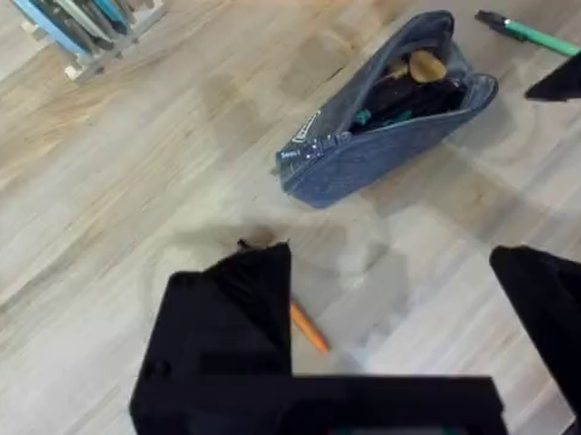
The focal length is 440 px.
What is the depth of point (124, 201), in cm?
45.9
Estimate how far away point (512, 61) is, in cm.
51.0
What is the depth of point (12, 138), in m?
0.458
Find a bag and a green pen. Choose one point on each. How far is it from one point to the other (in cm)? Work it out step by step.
Bag: at (334, 161), depth ≈ 40.4 cm
Green pen: at (504, 24), depth ≈ 50.6 cm
Offset across the image ≈ 26.7 cm
Depth offset = 50.6 - 40.4 = 10.2 cm
Total distance = sqrt(offset across the image^2 + depth offset^2) = sqrt(26.7^2 + 10.2^2) = 28.6 cm
